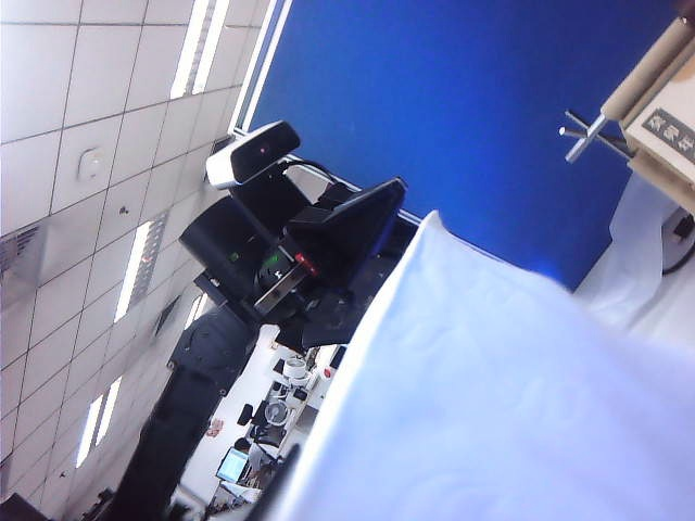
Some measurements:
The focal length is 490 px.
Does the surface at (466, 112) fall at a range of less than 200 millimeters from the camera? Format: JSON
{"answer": false}
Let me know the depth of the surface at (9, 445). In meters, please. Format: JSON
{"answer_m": 3.806}
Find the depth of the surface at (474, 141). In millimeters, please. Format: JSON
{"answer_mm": 554}
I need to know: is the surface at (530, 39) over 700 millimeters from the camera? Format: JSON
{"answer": false}
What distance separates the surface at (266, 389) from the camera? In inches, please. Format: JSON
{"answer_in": 178.1}
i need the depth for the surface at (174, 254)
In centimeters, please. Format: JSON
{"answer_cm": 531.7}
